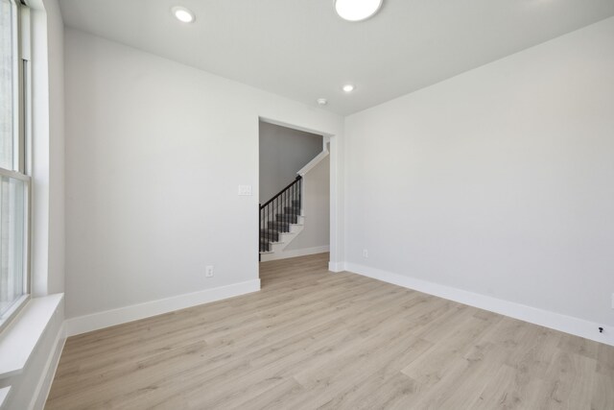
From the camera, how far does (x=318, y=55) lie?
8.04 feet

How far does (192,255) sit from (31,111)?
1672 millimetres

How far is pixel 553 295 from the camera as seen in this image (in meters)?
2.24

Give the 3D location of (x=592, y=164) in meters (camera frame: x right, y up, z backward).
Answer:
(2.37, 0.33, -2.07)

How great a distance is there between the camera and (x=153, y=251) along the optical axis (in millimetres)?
2463

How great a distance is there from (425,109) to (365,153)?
1.02 metres

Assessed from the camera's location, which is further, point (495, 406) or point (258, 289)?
point (258, 289)

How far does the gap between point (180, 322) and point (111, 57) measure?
251 cm

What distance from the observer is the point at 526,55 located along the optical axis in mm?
2373

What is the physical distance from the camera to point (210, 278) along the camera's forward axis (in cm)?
281

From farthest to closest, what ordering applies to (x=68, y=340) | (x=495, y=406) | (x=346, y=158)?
(x=346, y=158)
(x=68, y=340)
(x=495, y=406)

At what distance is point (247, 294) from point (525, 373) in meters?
2.58

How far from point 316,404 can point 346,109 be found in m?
3.64

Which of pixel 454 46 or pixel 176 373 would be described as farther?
pixel 454 46

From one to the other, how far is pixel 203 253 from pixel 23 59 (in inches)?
77.5

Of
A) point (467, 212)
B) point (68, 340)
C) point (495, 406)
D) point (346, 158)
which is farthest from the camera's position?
point (346, 158)

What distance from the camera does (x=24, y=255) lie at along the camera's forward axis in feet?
4.73

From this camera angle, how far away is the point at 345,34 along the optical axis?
214cm

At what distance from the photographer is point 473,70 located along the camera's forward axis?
2.72 m

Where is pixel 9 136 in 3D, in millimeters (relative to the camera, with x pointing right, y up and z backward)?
(-1674, 383, -1401)

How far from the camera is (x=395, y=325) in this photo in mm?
2293

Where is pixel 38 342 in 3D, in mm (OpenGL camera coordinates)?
(-1183, -605, -1101)

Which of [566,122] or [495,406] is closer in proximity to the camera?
[495,406]
